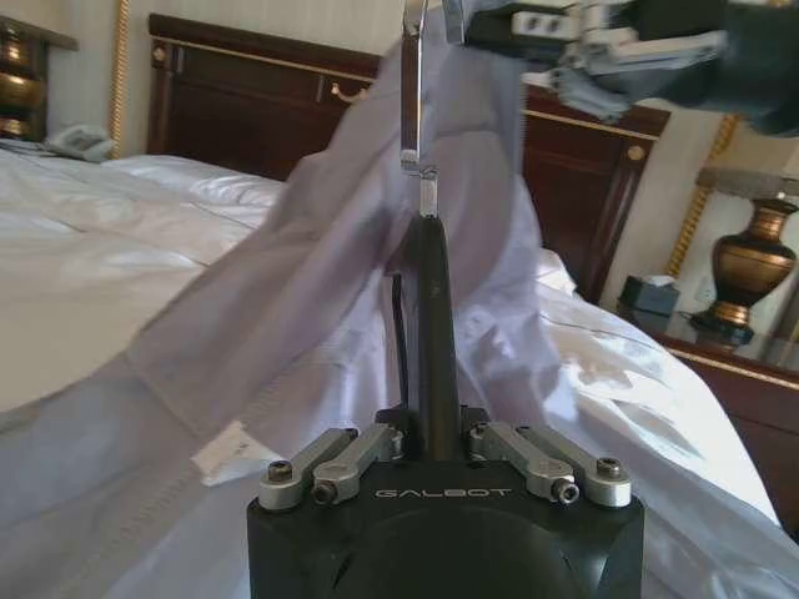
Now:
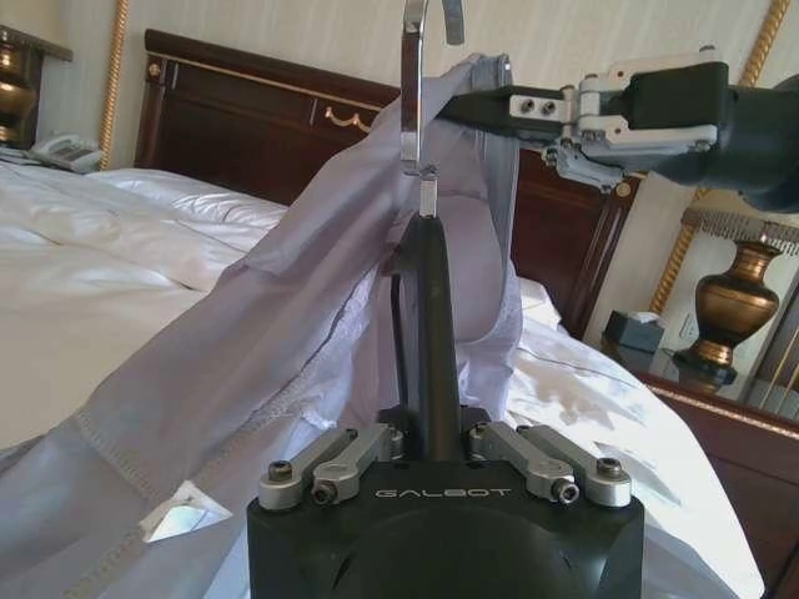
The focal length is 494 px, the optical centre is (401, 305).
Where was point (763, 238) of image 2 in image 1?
[780, 196]
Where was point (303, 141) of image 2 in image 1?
[311, 119]
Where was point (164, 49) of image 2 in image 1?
[167, 33]
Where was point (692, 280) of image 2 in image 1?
[707, 241]
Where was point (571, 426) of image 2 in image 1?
[589, 385]
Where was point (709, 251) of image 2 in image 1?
[725, 211]
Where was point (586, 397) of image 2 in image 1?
[603, 357]
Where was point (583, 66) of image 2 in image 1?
hidden
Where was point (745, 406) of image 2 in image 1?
[764, 364]
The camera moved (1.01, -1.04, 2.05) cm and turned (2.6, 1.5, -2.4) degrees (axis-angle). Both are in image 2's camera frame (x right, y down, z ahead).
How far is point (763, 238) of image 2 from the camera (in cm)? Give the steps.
Same point in image 1: (780, 196)
Lens distortion: small
With the camera's turn undone = (780, 196) rotated by (-2.6, -1.5, 2.4) degrees = (761, 236)
Disparity in x = 761 − 763 = -2 px, too small to triangulate
Depth by eye ≈ 135.1 cm
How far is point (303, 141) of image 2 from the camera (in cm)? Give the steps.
Same point in image 1: (311, 119)
Lens distortion: small
With the camera's turn undone = (311, 119) rotated by (-2.6, -1.5, 2.4) degrees = (306, 140)
Disparity in x = 306 − 303 = 3 px, too small to triangulate
Depth by eye ≈ 187.2 cm
